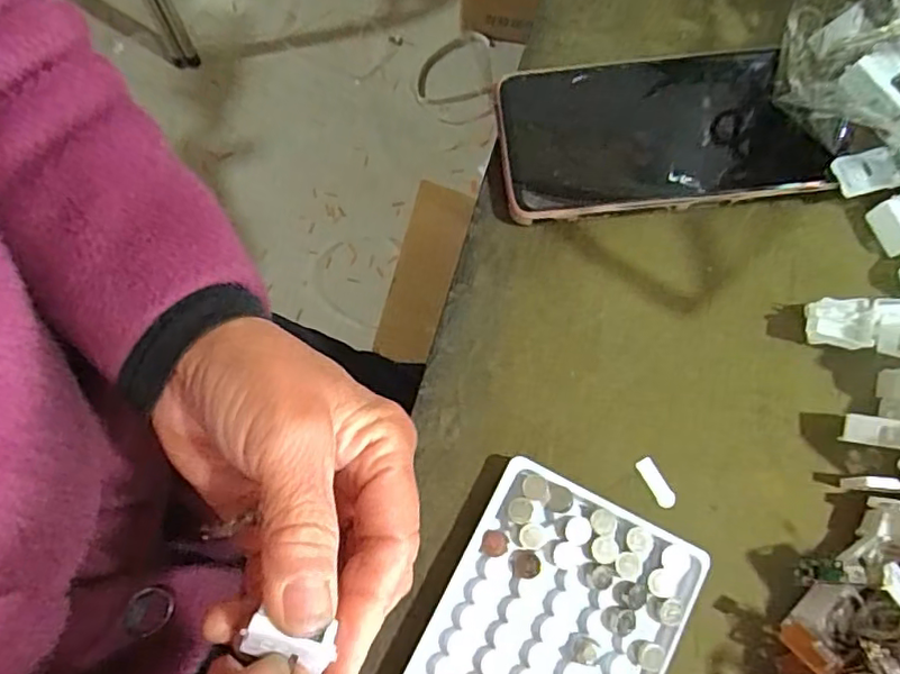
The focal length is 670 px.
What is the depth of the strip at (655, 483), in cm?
30.0
